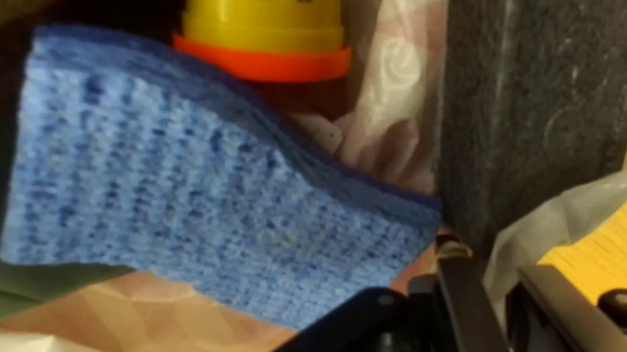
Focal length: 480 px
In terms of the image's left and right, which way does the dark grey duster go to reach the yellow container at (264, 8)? Left.
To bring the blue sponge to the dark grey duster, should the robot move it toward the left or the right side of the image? Right.
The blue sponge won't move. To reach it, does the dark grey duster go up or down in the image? Down.
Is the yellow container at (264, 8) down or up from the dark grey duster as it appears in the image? Up.
